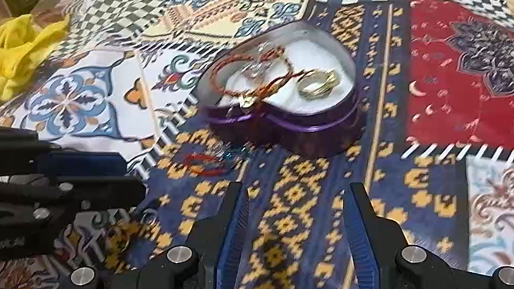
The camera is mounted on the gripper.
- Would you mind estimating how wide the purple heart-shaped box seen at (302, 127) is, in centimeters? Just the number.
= 9.0
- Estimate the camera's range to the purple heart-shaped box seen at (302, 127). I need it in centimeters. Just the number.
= 16.8
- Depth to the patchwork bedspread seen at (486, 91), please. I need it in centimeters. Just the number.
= 18.9
